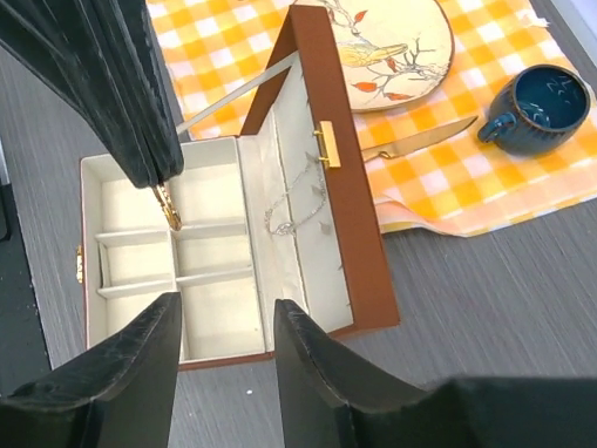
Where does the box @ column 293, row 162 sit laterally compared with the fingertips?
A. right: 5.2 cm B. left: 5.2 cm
A.
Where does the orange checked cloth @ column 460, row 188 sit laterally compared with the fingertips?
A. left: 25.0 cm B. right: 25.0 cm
B.
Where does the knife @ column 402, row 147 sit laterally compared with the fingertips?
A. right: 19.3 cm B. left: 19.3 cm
A.
